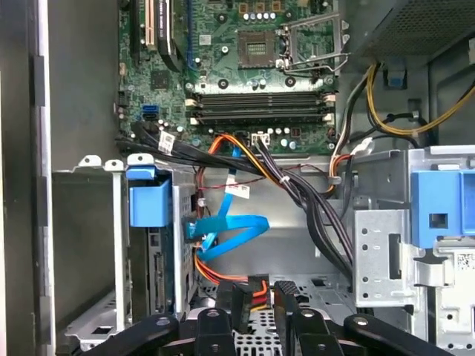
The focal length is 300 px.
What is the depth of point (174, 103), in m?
0.332
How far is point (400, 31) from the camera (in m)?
0.245
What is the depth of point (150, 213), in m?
0.192
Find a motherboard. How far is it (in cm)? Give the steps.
Position in the image: (246, 68)
Endpoints: (119, 77), (336, 77)
Size in pixels = 336 - 119 = 217 px
Real size ≈ 24.4 cm
Depth = focal length · real size / size in pixels = 300 · 24.4 / 217 = 33.7 cm
